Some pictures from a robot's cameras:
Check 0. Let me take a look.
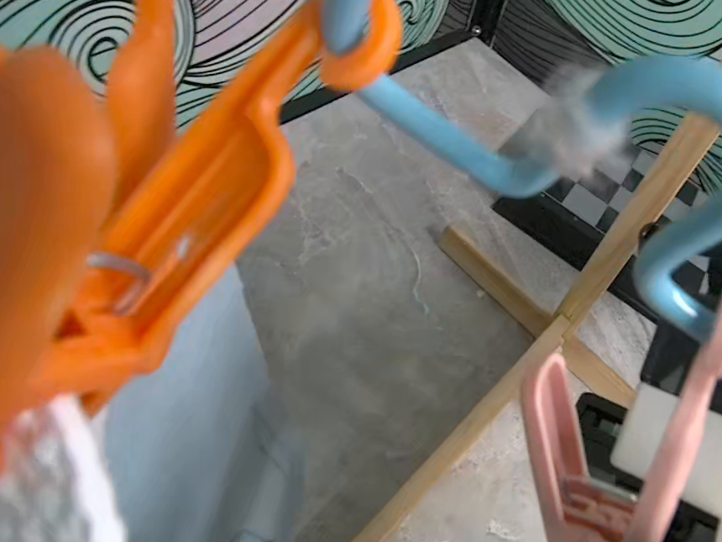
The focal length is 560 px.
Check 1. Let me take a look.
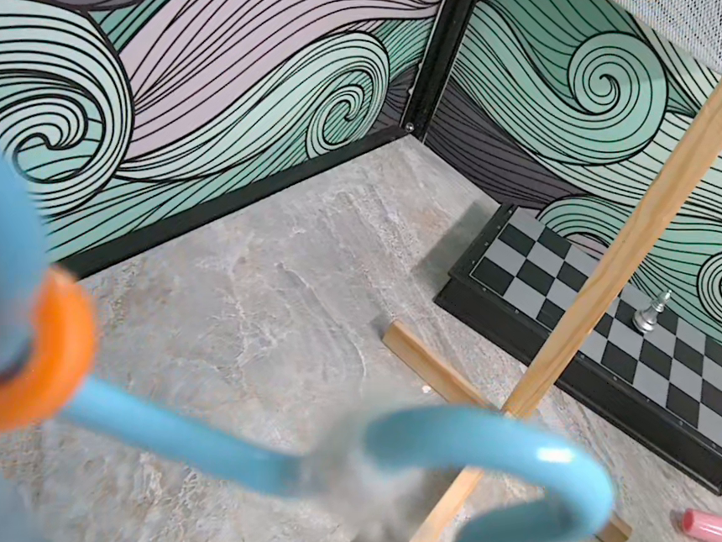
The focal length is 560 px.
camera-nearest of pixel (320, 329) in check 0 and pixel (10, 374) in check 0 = Pixel (10, 374) in check 0
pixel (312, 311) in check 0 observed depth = 18.9 inches
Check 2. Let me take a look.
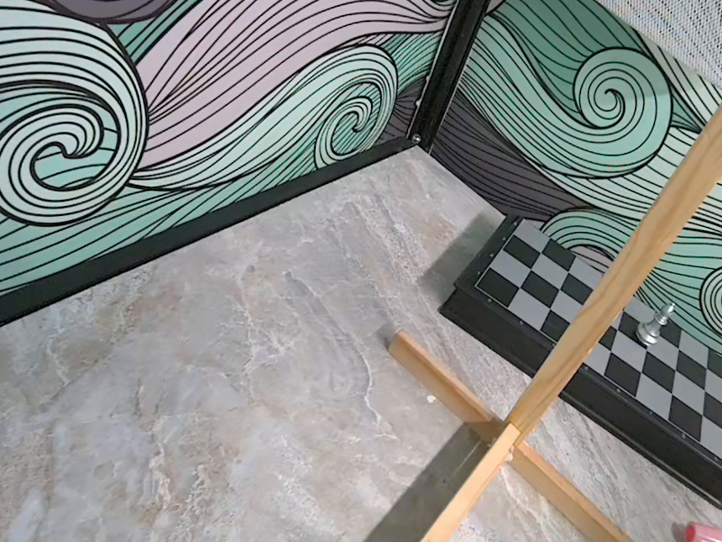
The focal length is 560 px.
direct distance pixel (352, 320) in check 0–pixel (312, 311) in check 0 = 1.3 inches
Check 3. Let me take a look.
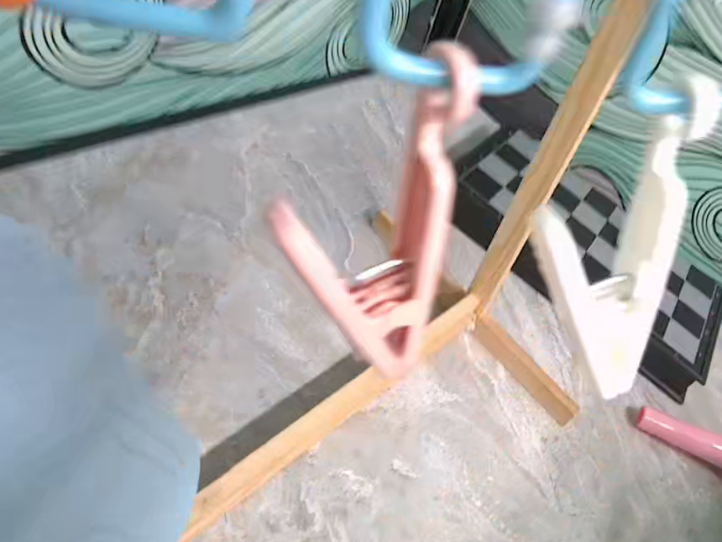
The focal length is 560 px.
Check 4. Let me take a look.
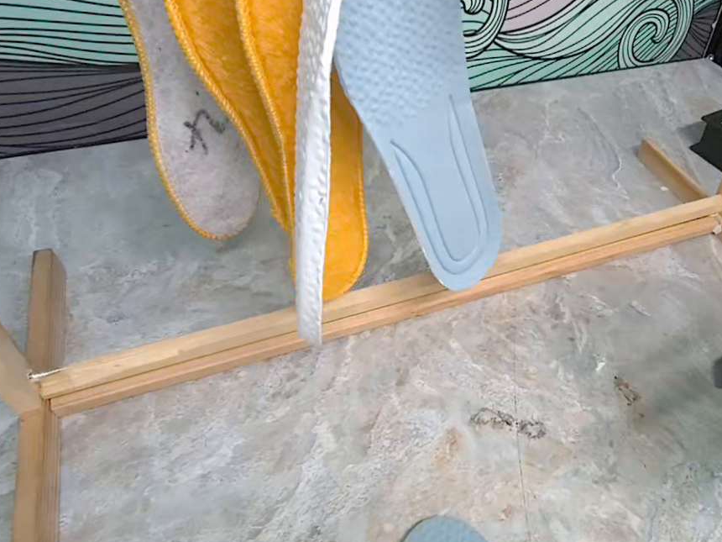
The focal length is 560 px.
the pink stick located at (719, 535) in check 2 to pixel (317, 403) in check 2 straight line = 15.4 inches
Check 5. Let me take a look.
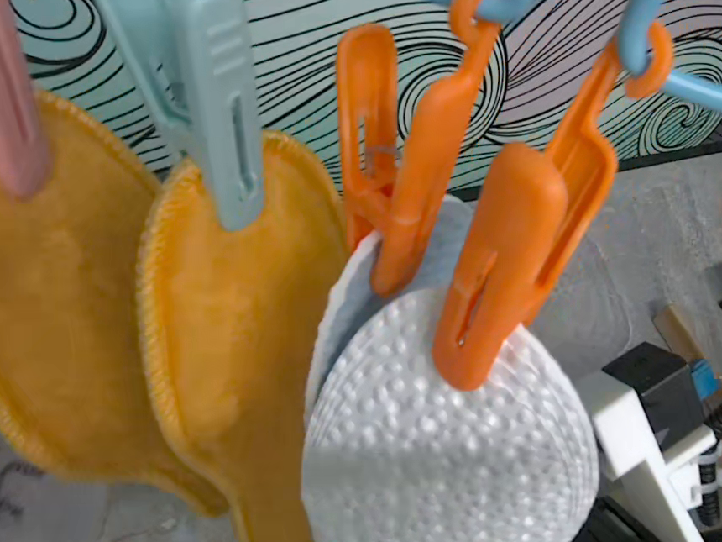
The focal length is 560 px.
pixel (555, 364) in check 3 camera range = 21.6 inches
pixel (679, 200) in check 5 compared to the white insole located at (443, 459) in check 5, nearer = The white insole located at (443, 459) in check 5
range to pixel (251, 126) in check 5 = 5.3 inches
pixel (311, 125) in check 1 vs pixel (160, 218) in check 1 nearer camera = Pixel (160, 218) in check 1
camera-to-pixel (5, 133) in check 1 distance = 17.8 inches
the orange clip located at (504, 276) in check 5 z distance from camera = 3.7 inches
